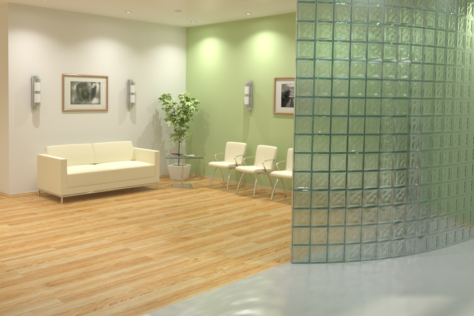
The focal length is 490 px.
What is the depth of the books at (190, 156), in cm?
976.7
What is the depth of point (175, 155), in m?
9.82
